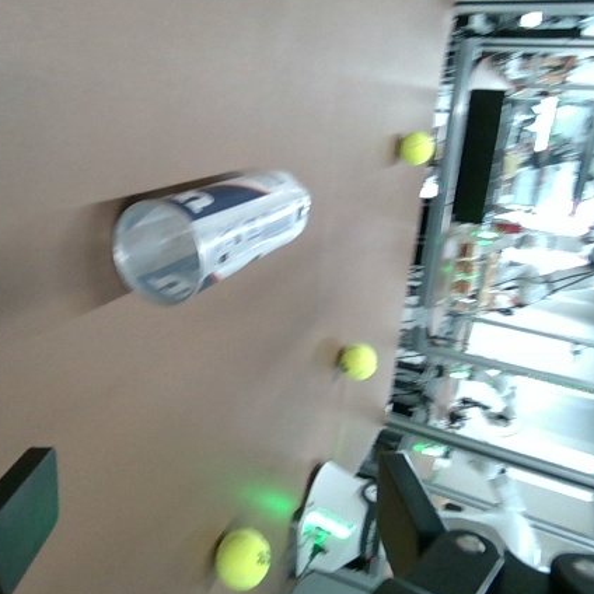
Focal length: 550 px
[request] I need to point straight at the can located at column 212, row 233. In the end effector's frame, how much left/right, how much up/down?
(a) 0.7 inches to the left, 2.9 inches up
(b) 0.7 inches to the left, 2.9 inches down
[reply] a
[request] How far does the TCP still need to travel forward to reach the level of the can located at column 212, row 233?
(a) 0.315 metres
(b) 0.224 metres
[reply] b
